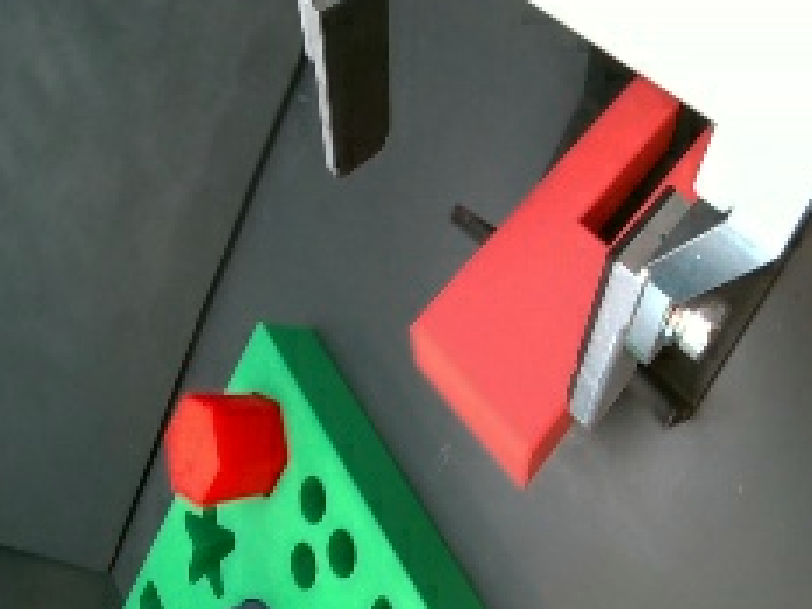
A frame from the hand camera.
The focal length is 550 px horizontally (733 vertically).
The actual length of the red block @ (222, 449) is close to 69 mm.
